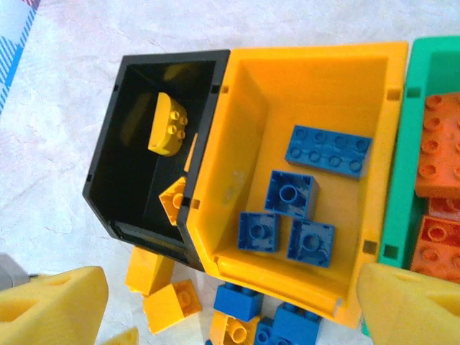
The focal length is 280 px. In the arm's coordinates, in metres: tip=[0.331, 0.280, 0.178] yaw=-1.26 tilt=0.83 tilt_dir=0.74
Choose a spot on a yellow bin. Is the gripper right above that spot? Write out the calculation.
Yellow bin: pixel (316, 54)
Spot straight below the gripper: (306, 264)
Error right in the image ~ 0.029 m
Error up in the image ~ 0.136 m
Image right, in the arm's axes = (cos(yaw), sin(yaw)) = (cos(-1.26), sin(-1.26)) = (0.306, -0.952)
Image up, in the arm's axes = (-sin(yaw), cos(yaw)) = (0.952, 0.306)
Move = error right * image right + error up * image up = 0.029 * (0.306, -0.952) + 0.136 * (0.952, 0.306) = (0.138, 0.014) m
New position = tip + move = (0.331, 0.280) + (0.138, 0.014) = (0.469, 0.294) m
Length of the move = sqrt(0.138**2 + 0.014**2) = 0.139 m
Lined up (within 0.02 m)? 0.139 >= 0.02, so no
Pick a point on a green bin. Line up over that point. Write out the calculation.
Green bin: pixel (399, 180)
Spot straight below the gripper: (306, 264)
Error right in the image ~ 0.063 m
Error up in the image ~ 0.046 m
Image right, in the arm's axes = (cos(yaw), sin(yaw)) = (cos(-1.26), sin(-1.26)) = (0.306, -0.952)
Image up, in the arm's axes = (-sin(yaw), cos(yaw)) = (0.952, 0.306)
Move = error right * image right + error up * image up = 0.063 * (0.306, -0.952) + 0.046 * (0.952, 0.306) = (0.063, -0.046) m
New position = tip + move = (0.331, 0.280) + (0.063, -0.046) = (0.394, 0.234) m
Length of the move = sqrt(0.063**2 + (-0.046)**2) = 0.078 m
Lined up to begin with (within 0.02 m)? 0.078 >= 0.02, so no
